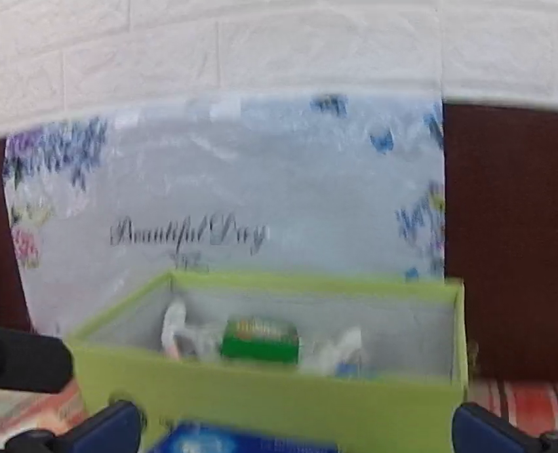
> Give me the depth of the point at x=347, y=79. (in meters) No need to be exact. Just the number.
0.41
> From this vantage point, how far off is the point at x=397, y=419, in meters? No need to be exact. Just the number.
0.25
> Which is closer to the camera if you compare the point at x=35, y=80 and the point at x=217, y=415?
point at x=217, y=415
